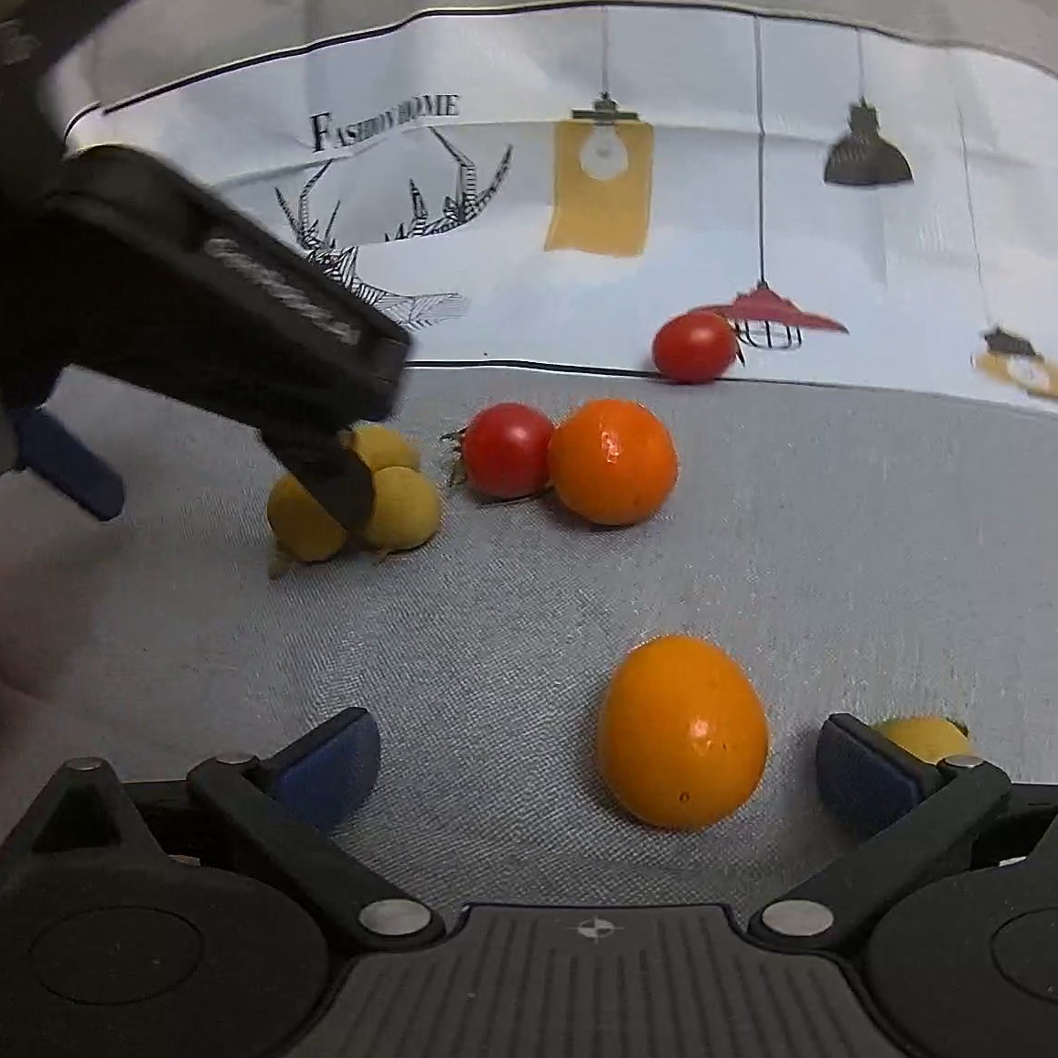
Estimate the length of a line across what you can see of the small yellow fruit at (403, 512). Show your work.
Real size ≈ 2.5 cm
Opposite edges: (395, 550), (413, 470)
Apparent size = √((413 − 395)² + (550 − 470)²) = 82 px
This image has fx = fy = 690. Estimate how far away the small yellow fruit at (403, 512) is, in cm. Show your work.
Distance = focal length × real size / apparent size = 690 × 2.5 / 82 = 21.0 cm
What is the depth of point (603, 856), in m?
0.129
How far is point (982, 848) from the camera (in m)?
0.076
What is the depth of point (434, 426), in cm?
25.1
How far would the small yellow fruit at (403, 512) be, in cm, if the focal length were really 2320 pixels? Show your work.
Distance = focal length × real size / apparent size = 2320 × 2.5 / 82 = 70.7 cm
